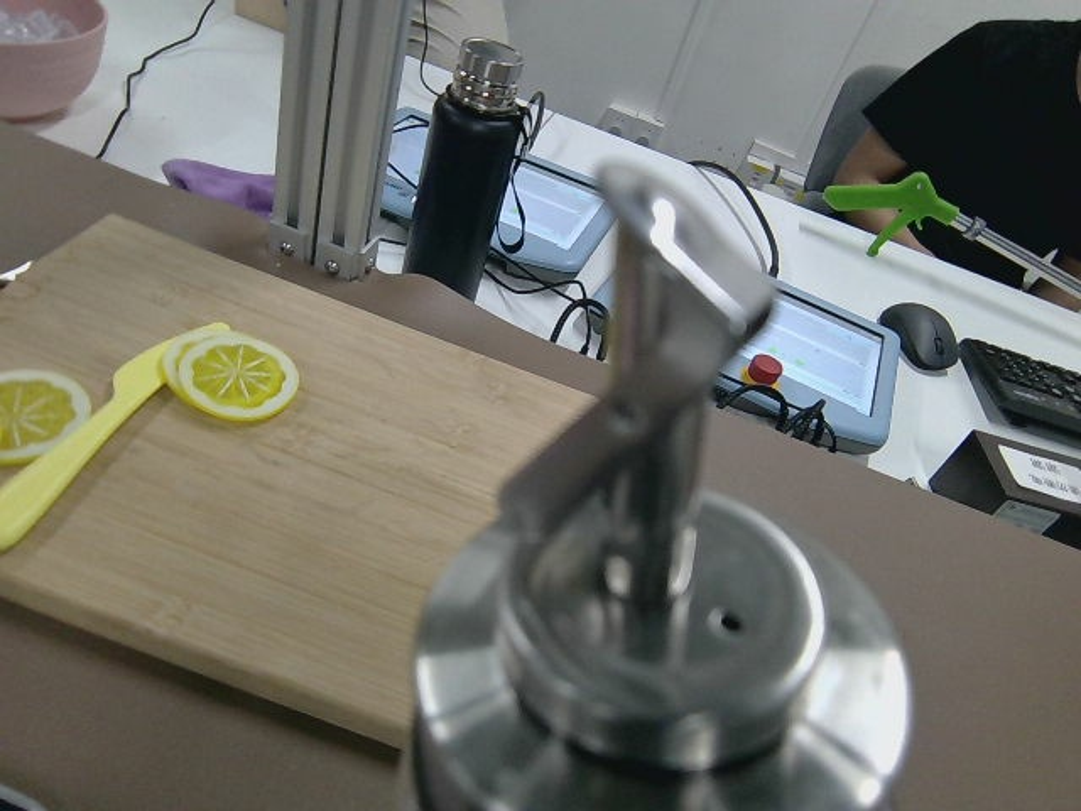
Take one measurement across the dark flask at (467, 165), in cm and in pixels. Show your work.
Actual size ≈ 6.9 cm
Edges: (424, 154), (508, 177)
Size in pixels = √((508 − 424)² + (177 − 154)²) = 87 px
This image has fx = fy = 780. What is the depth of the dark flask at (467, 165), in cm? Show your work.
Depth = focal length × actual size ÷ size in pixels = 780 × 6.9 ÷ 87 = 61.9 cm
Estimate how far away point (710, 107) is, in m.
2.233
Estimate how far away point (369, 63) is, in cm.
43.3
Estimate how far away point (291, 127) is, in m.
0.468
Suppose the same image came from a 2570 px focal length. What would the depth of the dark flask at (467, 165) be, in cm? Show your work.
Depth = focal length × actual size ÷ size in pixels = 2570 × 6.9 ÷ 87 = 203.8 cm
